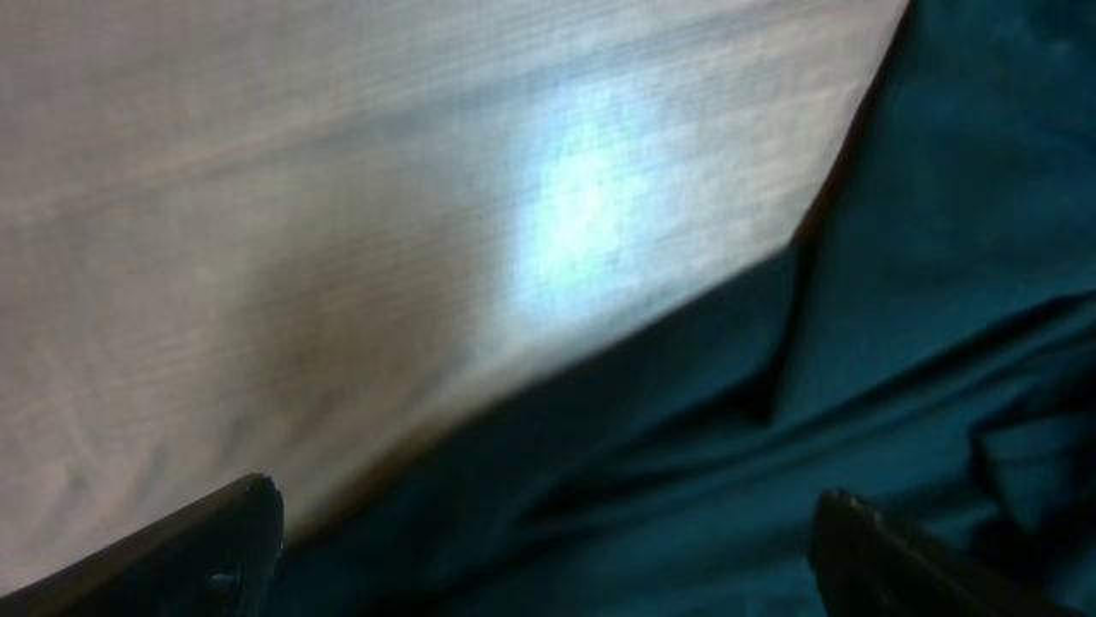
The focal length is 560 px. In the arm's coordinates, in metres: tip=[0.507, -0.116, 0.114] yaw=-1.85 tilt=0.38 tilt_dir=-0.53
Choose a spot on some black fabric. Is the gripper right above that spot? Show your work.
Black fabric: at (877, 371)
Spot straight below the gripper: (516, 371)
Error right in the picture: about 0.126 m
Error up in the picture: about 0.005 m
Picture right, in the arm's axes = (cos(yaw), sin(yaw)) = (cos(-1.85), sin(-1.85)) = (-0.276, -0.961)
Picture up, in the arm's axes = (-sin(yaw), cos(yaw)) = (0.961, -0.276)
Move = error right * picture right + error up * picture up = 0.126 * (-0.276, -0.961) + 0.005 * (0.961, -0.276) = (-0.030, -0.122) m
New position = tip + move = (0.507, -0.116) + (-0.030, -0.122) = (0.477, -0.238) m
Distance to move = sqrt((-0.030)^2 + (-0.122)^2) = 0.126 m
Lined up (within 0.02 m)? 0.126 >= 0.02, so no
